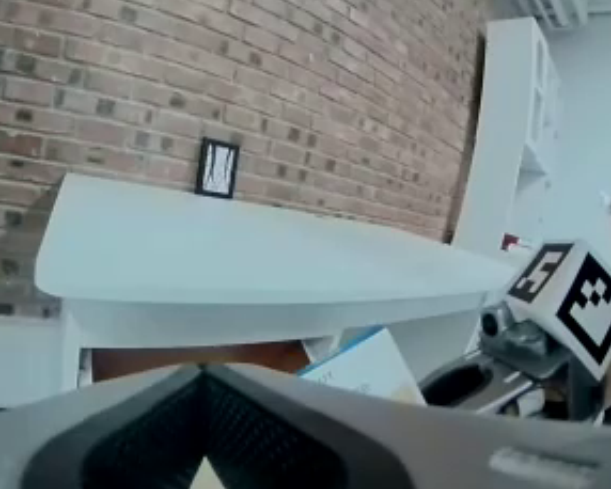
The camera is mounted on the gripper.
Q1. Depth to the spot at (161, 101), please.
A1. approximately 0.673 metres

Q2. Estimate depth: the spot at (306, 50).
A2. approximately 0.909 metres

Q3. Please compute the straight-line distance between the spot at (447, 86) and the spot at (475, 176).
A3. approximately 0.467 metres

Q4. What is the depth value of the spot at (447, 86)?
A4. approximately 1.487 metres

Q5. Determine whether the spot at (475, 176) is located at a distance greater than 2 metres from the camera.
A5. no

